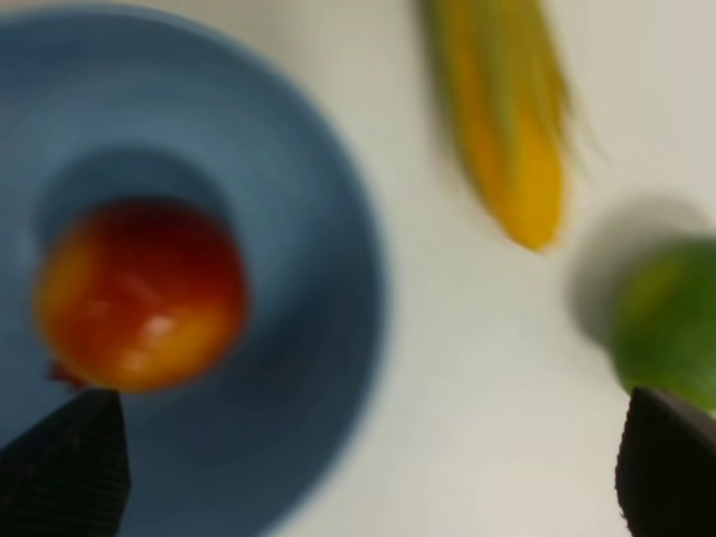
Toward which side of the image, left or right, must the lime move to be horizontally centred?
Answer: left
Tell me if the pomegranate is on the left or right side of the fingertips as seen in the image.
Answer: left
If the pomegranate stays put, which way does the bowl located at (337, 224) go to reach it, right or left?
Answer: left
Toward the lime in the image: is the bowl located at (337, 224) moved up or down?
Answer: down
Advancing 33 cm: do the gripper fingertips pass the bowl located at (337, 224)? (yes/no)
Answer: yes
